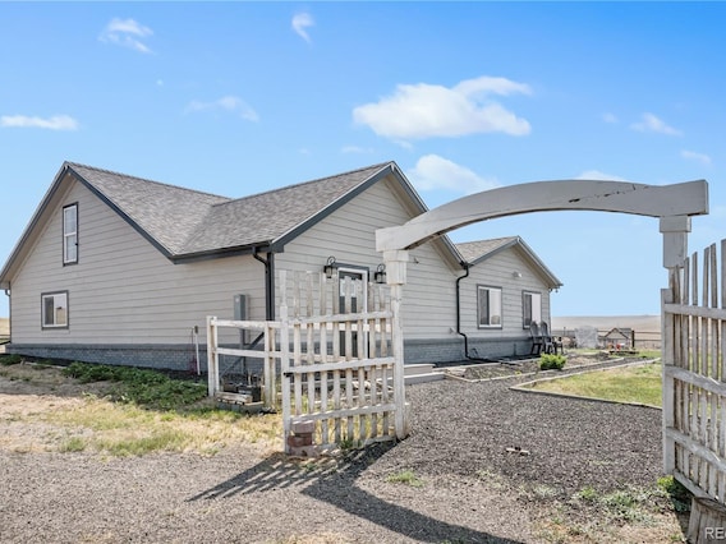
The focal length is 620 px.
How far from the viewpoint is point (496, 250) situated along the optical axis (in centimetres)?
2071

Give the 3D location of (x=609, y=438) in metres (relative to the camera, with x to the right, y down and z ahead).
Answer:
(2.93, 1.99, 7.34)

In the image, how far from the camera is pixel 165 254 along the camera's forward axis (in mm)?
15249

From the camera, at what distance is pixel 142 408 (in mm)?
10383

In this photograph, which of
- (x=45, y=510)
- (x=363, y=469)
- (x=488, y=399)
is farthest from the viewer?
(x=488, y=399)

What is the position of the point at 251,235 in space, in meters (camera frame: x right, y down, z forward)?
(-2.53, -0.83, 14.18)

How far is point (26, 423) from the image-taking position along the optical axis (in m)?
9.41

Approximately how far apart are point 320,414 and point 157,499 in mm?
2271

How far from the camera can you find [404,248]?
798 centimetres

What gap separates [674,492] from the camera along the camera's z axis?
5.39 meters

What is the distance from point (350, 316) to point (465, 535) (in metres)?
3.47

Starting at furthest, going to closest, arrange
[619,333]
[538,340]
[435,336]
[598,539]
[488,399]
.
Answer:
[619,333], [538,340], [435,336], [488,399], [598,539]

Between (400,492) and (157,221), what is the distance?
12997mm

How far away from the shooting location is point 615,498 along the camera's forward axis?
5.23 metres

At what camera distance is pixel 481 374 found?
1480 cm

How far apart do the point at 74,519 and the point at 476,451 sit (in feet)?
13.3

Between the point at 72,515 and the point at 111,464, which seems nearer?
the point at 72,515

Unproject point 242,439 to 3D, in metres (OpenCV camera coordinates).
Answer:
(-1.53, 2.13, 7.93)

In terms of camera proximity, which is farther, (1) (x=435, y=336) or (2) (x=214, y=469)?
(1) (x=435, y=336)

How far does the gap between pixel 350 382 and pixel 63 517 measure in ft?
11.4

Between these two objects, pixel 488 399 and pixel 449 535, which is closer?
pixel 449 535

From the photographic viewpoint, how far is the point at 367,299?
782 cm

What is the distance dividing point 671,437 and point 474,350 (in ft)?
46.8
